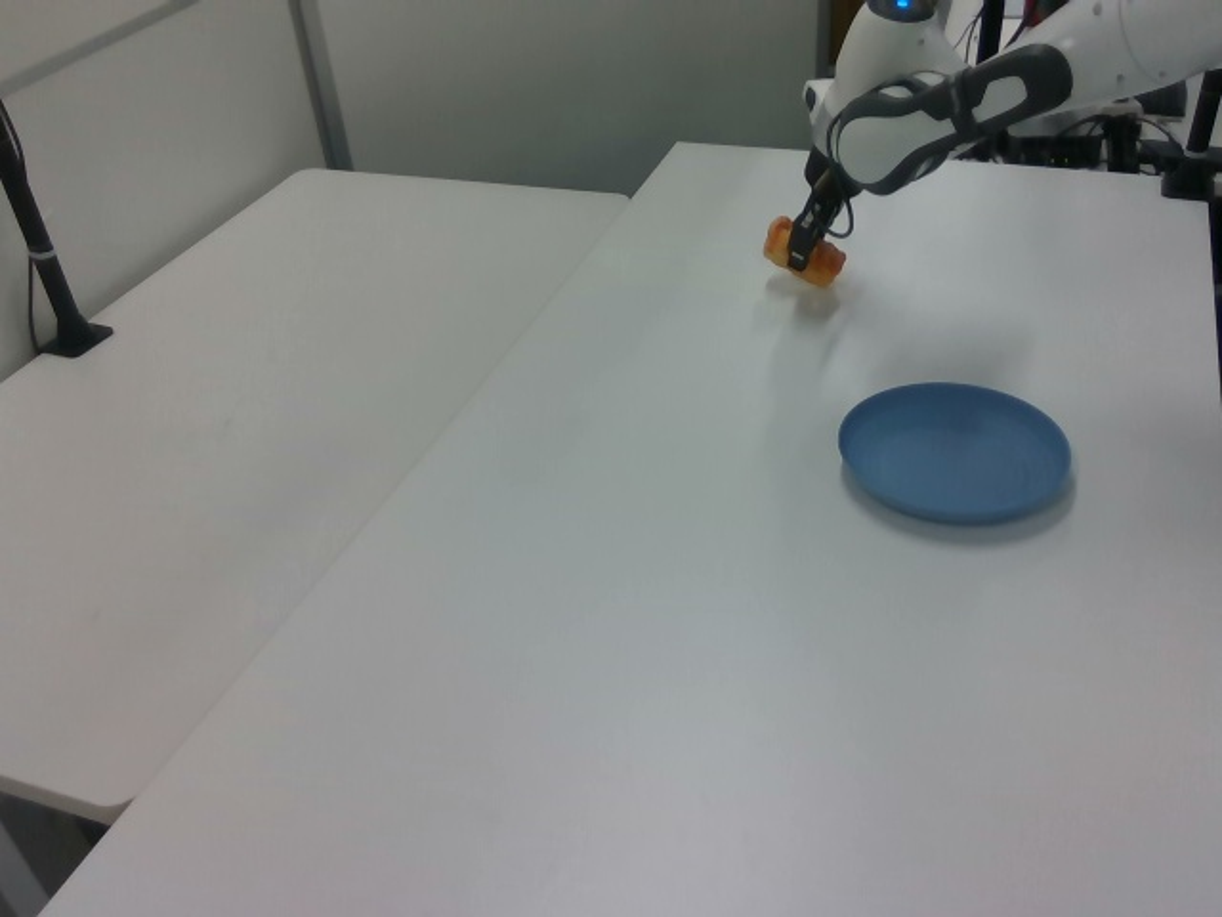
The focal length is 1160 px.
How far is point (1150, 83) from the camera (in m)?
1.01
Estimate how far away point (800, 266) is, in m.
1.47
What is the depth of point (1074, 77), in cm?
102.3
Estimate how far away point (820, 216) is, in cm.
139.2
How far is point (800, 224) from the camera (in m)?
1.38
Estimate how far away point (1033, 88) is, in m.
1.04
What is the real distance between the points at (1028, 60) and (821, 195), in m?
0.36
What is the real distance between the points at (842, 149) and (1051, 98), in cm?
21.9
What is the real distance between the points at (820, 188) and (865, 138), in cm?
20.7
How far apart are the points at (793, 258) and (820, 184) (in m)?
0.12
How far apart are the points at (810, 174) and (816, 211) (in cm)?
4.3
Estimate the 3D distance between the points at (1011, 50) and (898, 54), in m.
0.17
